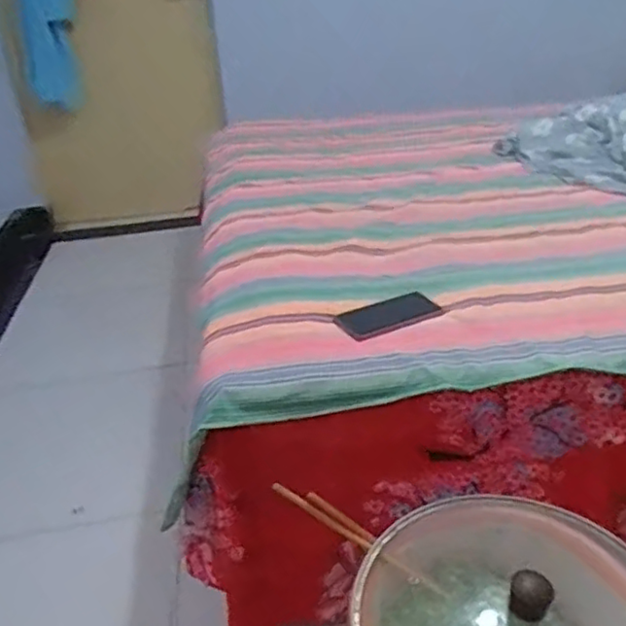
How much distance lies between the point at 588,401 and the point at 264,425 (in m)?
0.473

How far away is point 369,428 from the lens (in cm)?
91.0

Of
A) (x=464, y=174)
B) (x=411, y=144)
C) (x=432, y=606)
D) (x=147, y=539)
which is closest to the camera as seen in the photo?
(x=432, y=606)

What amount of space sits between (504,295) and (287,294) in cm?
36.8

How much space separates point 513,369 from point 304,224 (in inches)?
23.56

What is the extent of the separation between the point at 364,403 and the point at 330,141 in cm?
130.3

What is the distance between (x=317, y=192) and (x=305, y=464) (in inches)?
33.86

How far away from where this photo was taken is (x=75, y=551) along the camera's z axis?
1.249 metres

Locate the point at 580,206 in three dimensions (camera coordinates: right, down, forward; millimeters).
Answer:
(588, -234, 1430)

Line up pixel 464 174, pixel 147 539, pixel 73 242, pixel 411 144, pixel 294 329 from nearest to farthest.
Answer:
pixel 294 329
pixel 147 539
pixel 464 174
pixel 411 144
pixel 73 242

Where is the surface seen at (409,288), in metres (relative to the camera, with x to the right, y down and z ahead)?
(0.166, -0.043, 1.121)

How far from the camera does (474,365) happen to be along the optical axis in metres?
0.925

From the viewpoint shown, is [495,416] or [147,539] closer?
[495,416]

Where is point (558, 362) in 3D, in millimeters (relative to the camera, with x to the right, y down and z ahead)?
(348, 70, 924)

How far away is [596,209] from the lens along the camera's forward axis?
4.619 feet

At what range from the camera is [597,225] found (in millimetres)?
1334

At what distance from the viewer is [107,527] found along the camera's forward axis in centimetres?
128.0

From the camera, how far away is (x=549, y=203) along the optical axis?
4.829 feet

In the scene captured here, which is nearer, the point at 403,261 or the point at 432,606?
the point at 432,606

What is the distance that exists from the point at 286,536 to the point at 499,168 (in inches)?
45.80

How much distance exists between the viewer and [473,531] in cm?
76.9

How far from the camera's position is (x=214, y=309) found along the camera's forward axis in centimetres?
112.9

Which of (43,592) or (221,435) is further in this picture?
(43,592)
